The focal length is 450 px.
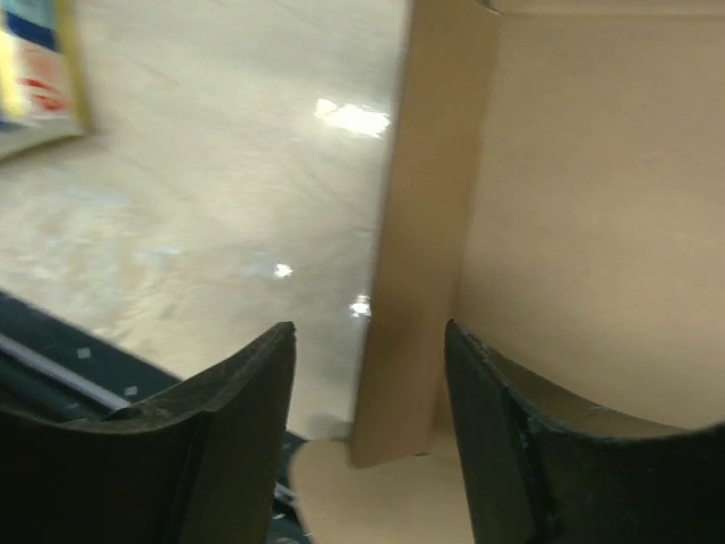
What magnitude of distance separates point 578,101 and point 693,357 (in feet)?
0.344

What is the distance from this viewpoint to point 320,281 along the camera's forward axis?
20.3 centimetres

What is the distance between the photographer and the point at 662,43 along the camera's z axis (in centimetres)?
15.8

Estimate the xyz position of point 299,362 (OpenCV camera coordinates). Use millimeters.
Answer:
(-34, 39, 209)

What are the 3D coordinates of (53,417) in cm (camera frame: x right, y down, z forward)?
(-18.1, 7.9, 25.1)

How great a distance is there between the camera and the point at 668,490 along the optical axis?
4.3 cm

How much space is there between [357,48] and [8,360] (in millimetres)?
269

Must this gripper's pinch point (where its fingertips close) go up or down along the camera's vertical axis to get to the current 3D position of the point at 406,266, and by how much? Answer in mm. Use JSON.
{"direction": "up", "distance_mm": 22}

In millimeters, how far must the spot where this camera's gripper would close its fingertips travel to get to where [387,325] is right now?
14

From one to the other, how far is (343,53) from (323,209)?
68 millimetres

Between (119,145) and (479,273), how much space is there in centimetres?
19.4

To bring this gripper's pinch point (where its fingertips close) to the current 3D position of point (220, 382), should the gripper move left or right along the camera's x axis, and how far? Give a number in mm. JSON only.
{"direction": "left", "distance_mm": 30}

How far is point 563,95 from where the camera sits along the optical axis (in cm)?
16.9

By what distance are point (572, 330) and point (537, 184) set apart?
2.33 inches

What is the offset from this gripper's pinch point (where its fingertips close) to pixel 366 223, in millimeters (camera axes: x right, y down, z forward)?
(-1, -42, 46)

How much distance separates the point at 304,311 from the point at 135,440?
0.511 feet

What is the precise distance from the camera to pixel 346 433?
206mm

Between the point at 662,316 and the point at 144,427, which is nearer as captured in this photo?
the point at 144,427

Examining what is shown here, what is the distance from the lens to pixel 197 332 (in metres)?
0.224

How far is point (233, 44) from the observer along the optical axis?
0.207 m

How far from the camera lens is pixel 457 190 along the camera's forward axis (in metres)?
0.174

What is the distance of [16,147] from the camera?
23.4cm

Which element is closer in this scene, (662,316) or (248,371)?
(248,371)

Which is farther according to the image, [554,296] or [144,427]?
[554,296]

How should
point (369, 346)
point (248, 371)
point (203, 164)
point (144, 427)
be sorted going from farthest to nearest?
point (203, 164) → point (369, 346) → point (248, 371) → point (144, 427)

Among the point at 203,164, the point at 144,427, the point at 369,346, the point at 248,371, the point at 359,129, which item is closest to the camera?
the point at 144,427

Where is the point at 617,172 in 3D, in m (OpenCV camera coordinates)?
(0.092, -0.040, 0.166)
